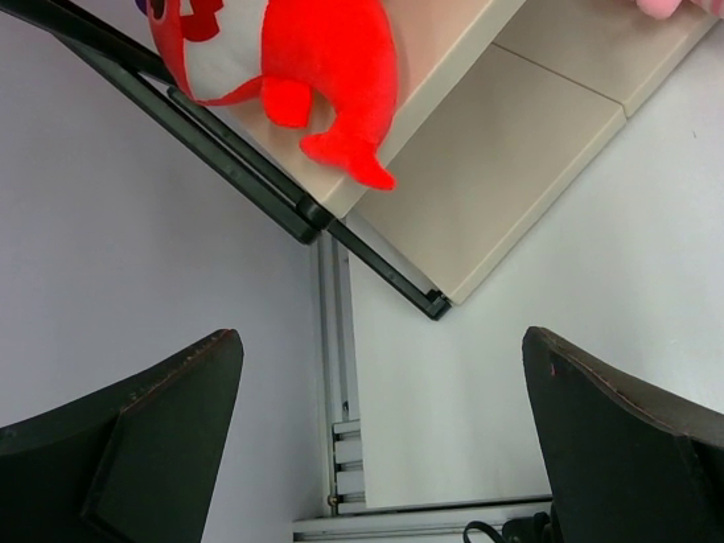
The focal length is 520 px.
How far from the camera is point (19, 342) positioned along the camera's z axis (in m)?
0.34

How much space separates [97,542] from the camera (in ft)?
0.25

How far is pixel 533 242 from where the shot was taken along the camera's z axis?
474 millimetres

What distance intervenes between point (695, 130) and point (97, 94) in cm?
51.2

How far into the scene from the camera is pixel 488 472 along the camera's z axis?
0.43 meters

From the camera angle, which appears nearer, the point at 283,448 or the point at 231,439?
the point at 231,439

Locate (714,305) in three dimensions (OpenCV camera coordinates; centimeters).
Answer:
(27.0, 2.6, 38.4)

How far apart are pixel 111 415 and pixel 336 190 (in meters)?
0.24

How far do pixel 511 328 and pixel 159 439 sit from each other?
0.40 meters

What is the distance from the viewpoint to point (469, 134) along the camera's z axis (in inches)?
20.32

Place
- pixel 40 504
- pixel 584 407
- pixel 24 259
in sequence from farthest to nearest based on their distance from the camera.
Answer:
pixel 24 259
pixel 584 407
pixel 40 504

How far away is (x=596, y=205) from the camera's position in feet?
1.49

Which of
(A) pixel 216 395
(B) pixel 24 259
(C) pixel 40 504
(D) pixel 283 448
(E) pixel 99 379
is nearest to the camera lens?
(C) pixel 40 504

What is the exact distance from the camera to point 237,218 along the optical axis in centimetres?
55.9

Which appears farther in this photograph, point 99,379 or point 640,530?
point 99,379

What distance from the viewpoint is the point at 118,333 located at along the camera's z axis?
1.320ft

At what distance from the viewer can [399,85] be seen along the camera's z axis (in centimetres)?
30.3

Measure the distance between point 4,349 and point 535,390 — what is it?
13.21 inches

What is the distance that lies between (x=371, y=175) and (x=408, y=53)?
8.6 centimetres

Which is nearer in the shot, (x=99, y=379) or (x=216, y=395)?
(x=216, y=395)

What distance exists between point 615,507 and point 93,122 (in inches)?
18.35

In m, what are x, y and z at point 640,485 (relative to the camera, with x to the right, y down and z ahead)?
(0.044, 0.034, 0.079)

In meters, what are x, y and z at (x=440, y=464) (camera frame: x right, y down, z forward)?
(0.070, 0.172, 0.455)
